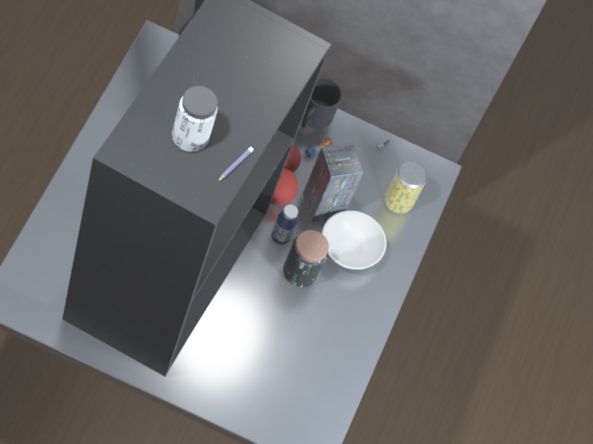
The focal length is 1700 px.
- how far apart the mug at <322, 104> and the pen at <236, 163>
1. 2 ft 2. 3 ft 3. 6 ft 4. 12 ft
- 2. 3 ft
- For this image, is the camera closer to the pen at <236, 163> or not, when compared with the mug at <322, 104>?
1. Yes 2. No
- 1. Yes
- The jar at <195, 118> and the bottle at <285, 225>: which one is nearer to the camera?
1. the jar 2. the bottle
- 1. the jar
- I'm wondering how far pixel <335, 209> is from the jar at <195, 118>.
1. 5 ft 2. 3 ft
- 2. 3 ft
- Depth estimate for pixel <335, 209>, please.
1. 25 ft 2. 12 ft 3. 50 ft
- 2. 12 ft
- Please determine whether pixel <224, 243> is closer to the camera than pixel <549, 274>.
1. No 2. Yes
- 2. Yes
